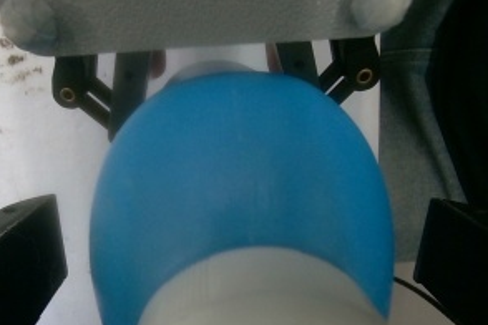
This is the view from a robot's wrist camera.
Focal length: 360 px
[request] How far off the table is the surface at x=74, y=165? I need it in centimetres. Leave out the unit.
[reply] 0.0
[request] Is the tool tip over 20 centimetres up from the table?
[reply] no
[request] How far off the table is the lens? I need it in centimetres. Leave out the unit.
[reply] 25.0
